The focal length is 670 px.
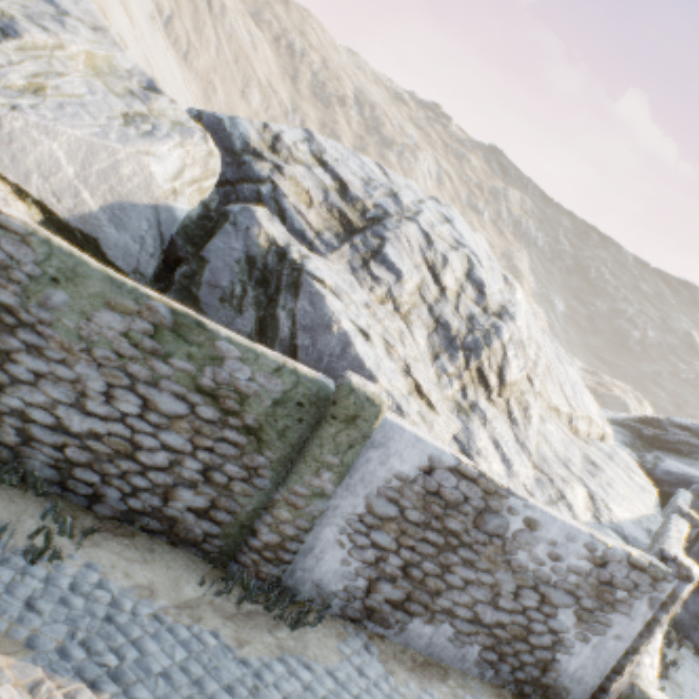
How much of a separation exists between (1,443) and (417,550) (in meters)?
5.60

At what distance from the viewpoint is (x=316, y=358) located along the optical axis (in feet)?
36.5

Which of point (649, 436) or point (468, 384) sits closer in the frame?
point (468, 384)

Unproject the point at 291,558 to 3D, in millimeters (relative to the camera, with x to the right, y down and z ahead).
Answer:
(-758, 2961, 9477)

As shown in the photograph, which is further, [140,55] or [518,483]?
[140,55]

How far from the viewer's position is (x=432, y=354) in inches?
623

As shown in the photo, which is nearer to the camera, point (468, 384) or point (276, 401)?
point (276, 401)

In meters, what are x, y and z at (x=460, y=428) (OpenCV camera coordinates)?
(2.45, 1.73, 14.26)

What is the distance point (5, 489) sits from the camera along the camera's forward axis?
8938mm

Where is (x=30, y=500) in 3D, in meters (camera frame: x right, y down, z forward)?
(-3.89, 1.92, 8.98)

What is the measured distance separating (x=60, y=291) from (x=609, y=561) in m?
8.42

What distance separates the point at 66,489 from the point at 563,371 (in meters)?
19.6

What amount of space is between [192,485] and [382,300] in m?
7.49

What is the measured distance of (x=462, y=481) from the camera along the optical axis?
369 inches

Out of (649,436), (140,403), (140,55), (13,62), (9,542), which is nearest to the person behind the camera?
(9,542)

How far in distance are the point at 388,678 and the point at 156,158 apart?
29.9ft

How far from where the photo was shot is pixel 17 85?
35.9ft

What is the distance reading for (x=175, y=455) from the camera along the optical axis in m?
9.23

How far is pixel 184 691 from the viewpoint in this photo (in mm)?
7209

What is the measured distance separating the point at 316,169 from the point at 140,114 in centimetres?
658

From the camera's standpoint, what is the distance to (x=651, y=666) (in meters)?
11.6

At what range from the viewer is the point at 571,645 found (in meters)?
10.1

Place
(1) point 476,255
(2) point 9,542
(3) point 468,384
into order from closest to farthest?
(2) point 9,542 < (3) point 468,384 < (1) point 476,255
